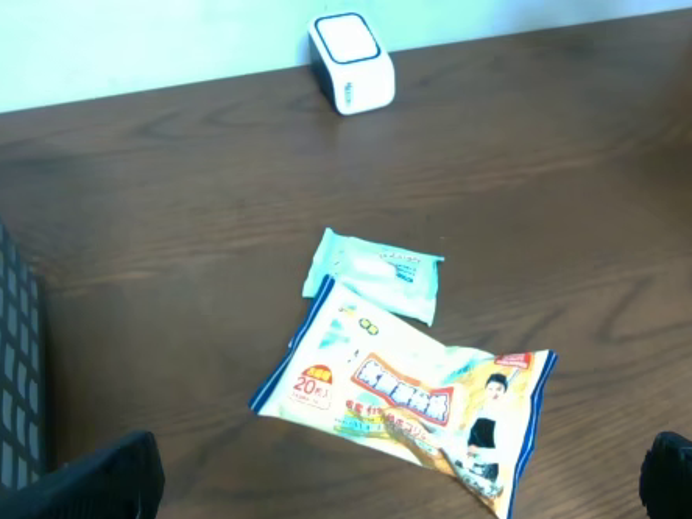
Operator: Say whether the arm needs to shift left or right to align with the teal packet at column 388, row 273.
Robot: It's left for the teal packet at column 388, row 273.
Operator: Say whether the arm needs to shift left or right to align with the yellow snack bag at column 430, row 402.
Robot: It's right for the yellow snack bag at column 430, row 402.
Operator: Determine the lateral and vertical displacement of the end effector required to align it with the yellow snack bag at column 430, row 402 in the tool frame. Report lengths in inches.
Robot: It's 1.0 in right and 7.9 in down in the gripper's frame.
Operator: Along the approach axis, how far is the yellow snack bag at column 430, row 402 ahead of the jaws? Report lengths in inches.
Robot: Roughly 10.1 in.
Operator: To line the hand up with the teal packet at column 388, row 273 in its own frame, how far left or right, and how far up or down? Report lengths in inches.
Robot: To line the gripper up with the teal packet at column 388, row 273 in its own frame, it should move 0.4 in left and 5.8 in down.
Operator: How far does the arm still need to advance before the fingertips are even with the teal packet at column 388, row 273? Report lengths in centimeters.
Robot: I'd say 39.2 cm.
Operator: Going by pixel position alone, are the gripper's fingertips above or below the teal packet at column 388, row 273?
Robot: The gripper's fingertips appear below the teal packet at column 388, row 273 in the picture.
